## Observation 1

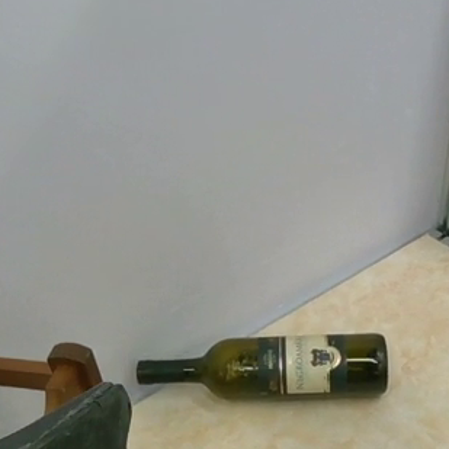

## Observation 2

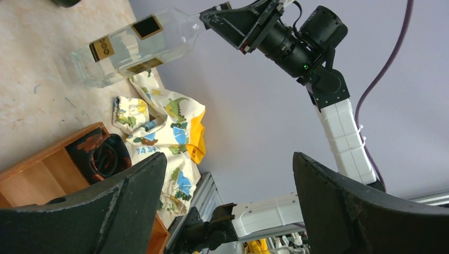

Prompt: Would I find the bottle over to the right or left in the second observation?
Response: Left.

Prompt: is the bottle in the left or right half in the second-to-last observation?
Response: Right.

